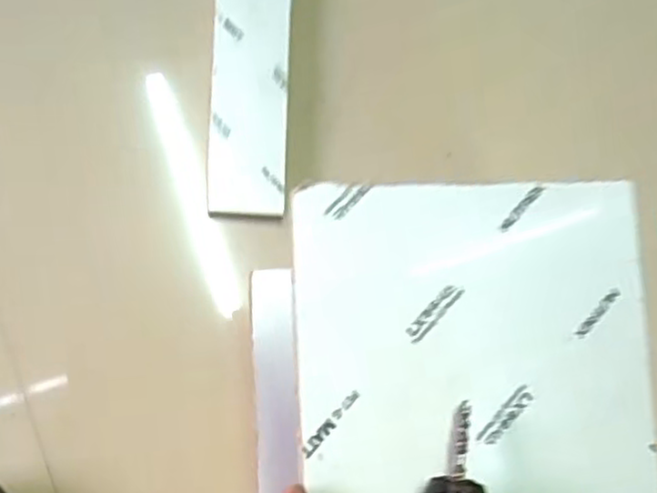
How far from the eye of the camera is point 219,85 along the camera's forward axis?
697 mm

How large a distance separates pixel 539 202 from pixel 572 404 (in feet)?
0.38

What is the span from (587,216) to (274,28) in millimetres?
405

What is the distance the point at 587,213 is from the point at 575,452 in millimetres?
135

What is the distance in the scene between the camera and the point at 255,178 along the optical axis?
2.253 ft

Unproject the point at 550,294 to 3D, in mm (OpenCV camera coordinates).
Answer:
(125, 28, 412)

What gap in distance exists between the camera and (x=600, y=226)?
1.380 ft

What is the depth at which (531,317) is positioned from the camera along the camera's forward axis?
412mm

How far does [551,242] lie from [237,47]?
16.01 inches

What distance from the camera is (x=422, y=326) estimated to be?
0.39 m

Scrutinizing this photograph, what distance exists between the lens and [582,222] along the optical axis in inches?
16.48

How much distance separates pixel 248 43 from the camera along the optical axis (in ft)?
2.32

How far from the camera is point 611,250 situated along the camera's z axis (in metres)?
0.42

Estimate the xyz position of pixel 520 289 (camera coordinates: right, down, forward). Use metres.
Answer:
(0.108, 0.026, 0.414)

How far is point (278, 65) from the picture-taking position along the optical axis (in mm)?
708

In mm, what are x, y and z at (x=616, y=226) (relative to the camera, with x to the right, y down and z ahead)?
(164, -10, 424)

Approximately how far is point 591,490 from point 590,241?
0.14m

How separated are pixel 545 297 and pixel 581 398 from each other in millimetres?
60
